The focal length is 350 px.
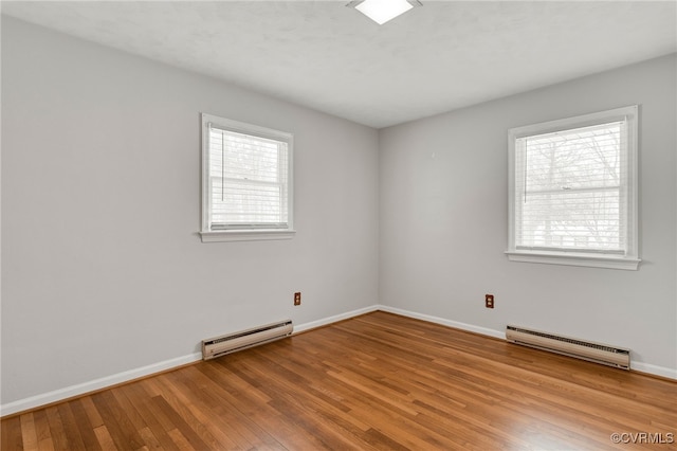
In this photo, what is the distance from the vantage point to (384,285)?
487cm

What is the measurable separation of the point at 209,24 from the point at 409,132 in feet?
9.32

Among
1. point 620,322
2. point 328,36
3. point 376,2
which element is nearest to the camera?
point 376,2

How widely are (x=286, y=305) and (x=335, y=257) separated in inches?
36.1

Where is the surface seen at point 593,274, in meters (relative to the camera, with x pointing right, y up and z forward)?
(2.27, -0.44, 3.09)

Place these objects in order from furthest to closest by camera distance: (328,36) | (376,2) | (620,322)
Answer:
(620,322), (328,36), (376,2)

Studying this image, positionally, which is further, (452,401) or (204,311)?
(204,311)

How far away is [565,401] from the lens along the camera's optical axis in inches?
92.9

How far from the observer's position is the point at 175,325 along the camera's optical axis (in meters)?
2.94

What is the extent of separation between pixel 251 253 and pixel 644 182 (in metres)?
3.48

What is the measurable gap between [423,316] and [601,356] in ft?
6.03

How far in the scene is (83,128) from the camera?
248cm

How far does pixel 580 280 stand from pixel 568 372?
838 mm

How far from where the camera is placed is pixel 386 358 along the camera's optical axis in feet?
10.3

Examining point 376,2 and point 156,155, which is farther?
point 156,155

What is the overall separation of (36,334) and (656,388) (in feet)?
14.4

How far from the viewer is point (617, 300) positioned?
2977 mm

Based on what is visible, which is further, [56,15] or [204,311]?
[204,311]

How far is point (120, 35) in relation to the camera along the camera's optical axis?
2.45 meters

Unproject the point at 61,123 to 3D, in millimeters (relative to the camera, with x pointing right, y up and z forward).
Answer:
(-1915, 707, 2402)

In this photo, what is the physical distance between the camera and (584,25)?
2322 mm

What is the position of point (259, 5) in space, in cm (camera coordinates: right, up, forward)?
(-48, 134, 211)

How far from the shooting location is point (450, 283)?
162 inches
